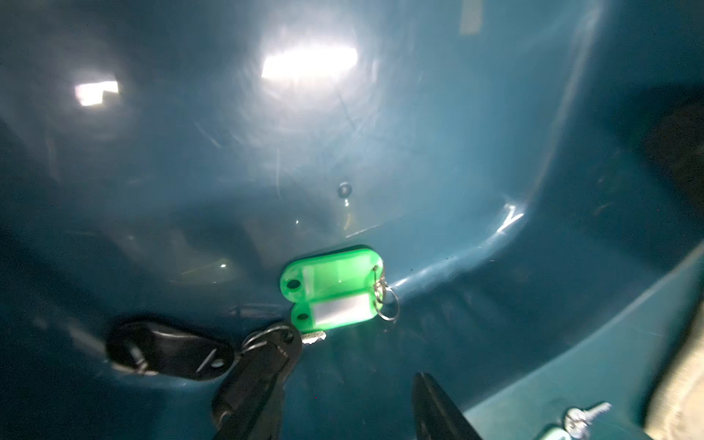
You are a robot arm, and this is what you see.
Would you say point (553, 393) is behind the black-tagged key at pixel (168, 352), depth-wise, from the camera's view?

Yes.

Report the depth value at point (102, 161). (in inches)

3.2 in.

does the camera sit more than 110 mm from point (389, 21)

No.

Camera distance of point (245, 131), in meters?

0.090 m.

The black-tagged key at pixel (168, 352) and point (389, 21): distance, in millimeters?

153 mm.

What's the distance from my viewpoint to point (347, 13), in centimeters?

8.1 cm.

